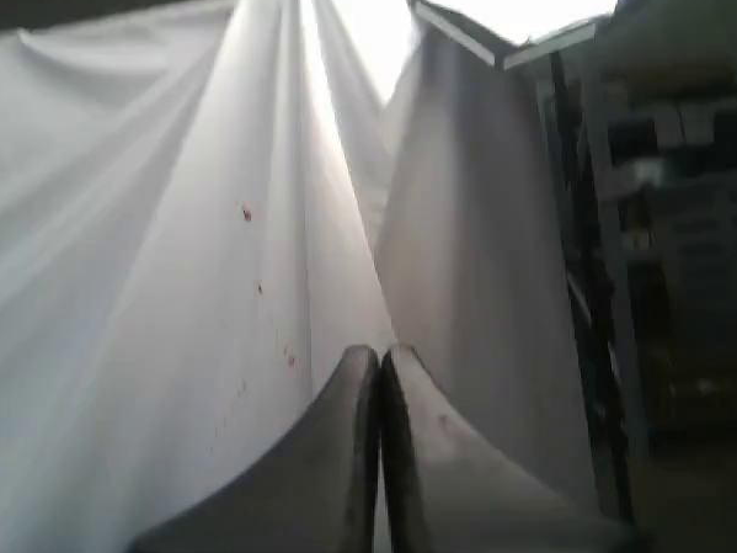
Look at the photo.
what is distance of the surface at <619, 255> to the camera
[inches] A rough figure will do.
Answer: 76 inches from the camera.
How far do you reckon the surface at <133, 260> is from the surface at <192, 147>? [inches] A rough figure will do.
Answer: My estimate is 6 inches.
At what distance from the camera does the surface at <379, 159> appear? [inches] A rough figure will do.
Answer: That's 29 inches.
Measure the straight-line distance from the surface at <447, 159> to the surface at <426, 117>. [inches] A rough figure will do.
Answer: 2 inches
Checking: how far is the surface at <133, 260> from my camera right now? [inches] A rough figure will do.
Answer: About 29 inches from the camera.
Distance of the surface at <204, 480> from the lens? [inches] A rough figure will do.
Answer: It's roughly 31 inches from the lens.
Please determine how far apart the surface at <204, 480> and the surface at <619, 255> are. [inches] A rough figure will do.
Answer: They're about 61 inches apart.
